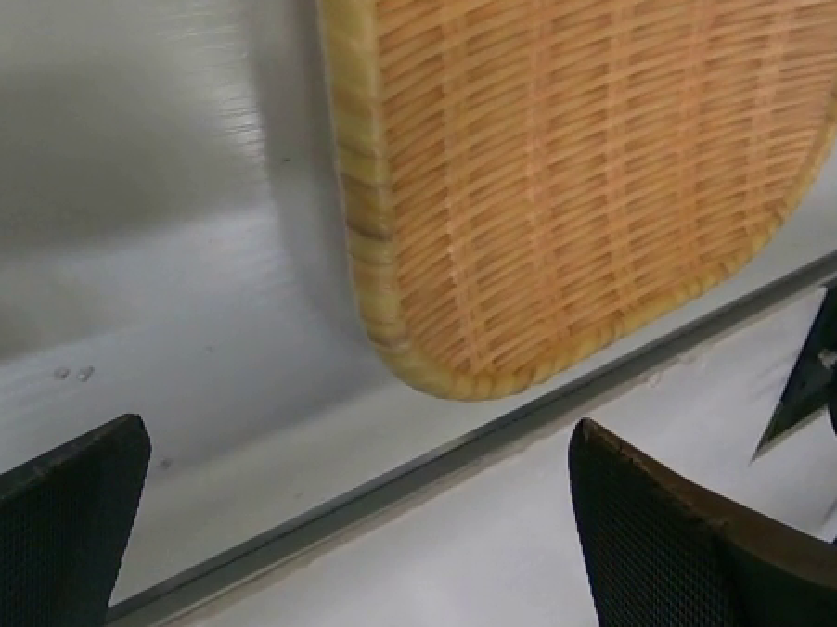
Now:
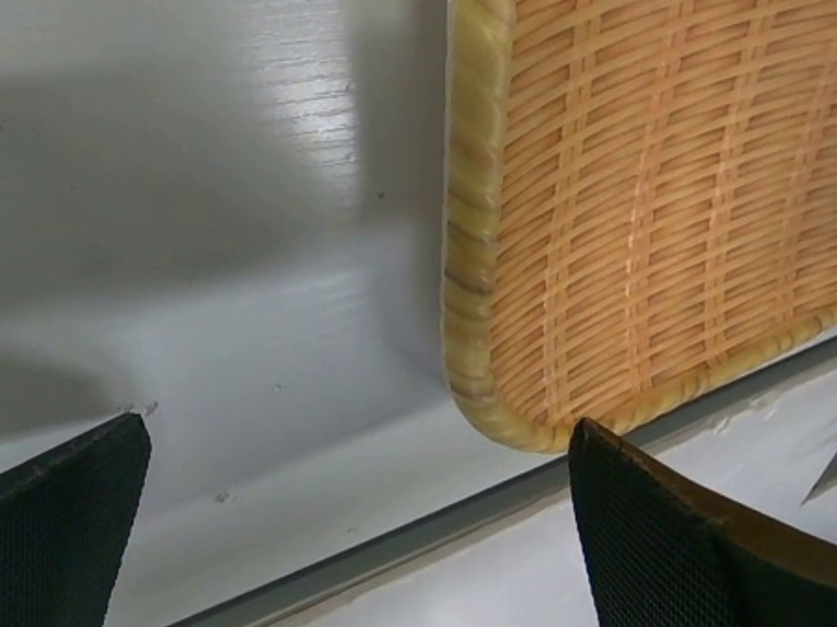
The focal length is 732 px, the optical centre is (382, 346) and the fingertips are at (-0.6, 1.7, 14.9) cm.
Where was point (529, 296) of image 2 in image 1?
[435, 247]
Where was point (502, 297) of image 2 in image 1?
[406, 248]
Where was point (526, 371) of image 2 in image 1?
[442, 322]
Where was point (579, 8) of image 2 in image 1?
out of view
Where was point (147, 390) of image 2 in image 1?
[81, 350]
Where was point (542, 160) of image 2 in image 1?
[427, 115]
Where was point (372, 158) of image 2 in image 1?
[270, 123]
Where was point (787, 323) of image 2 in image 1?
[695, 271]
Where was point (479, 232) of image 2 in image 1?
[371, 180]
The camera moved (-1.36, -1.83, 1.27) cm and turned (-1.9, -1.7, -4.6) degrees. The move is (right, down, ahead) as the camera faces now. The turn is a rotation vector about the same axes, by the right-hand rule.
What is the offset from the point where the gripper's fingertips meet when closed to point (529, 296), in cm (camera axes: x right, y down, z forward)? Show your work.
Same point in image 1: (435, 247)
Lens distortion: small
With the camera's turn undone = (435, 247) rotated by (1.9, 1.7, 4.6) degrees = (466, 227)
Disparity in y = 227 − 296 = -69 px
Pixels from centre = 227 − 346 = -119 px
Depth = (focal length × move down − pixels from centre × move ahead) ÷ disparity = (732 × (-1.83) − (-119) × 1.27) ÷ (-69) = (-1339.56 − (-151.13)) ÷ (-69) = -1188.43 ÷ (-69) = 17.2 cm
Right of the camera = (x − centre x) × depth ÷ focal length = (529 − 382) × 17.2 ÷ 732 = 3.5 cm
Down from the camera = (y − centre y) × depth ÷ focal length = (296 − 346) × 17.2 ÷ 732 = -1.2 cm
Offset = (right, down, depth) − fingertips = (3.5, -1.2, 17.2) − (-0.6, 1.7, 14.9) = (4.1, -2.9, 2.3) cm
Would closing now pinch that exact spot? no
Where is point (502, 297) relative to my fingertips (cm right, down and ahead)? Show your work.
Same point in image 1: (406, 248)
Lens distortion: small
With the camera's turn undone = (406, 248) rotated by (1.9, 1.7, 4.6) degrees = (437, 226)
Disparity in y = 226 − 297 = -71 px
Pixels from centre = 226 − 346 = -120 px
Depth = (focal length × move down − pixels from centre × move ahead) ÷ disparity = (732 × (-1.83) − (-120) × 1.27) ÷ (-71) = (-1339.56 − (-152.4)) ÷ (-71) = -1187.16 ÷ (-71) = 16.7 cm
Right of the camera = (x − centre x) × depth ÷ focal length = (502 − 382) × 16.7 ÷ 732 = 2.7 cm
Down from the camera = (y − centre y) × depth ÷ focal length = (297 − 346) × 16.7 ÷ 732 = -1.1 cm
Offset = (right, down, depth) − fingertips = (2.7, -1.1, 16.7) − (-0.6, 1.7, 14.9) = (3.3, -2.8, 1.8) cm
Would closing now pinch that exact spot? no
